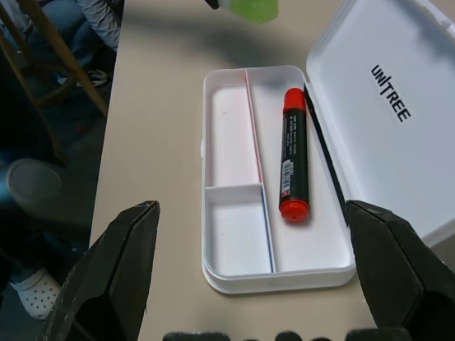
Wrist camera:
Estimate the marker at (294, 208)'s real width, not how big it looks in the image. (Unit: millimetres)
Maybe 17 mm.
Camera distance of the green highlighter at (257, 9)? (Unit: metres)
0.247 m.
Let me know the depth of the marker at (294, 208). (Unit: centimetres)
19.0 cm or so.
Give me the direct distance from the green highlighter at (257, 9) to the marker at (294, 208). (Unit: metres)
I'd say 0.161 m.
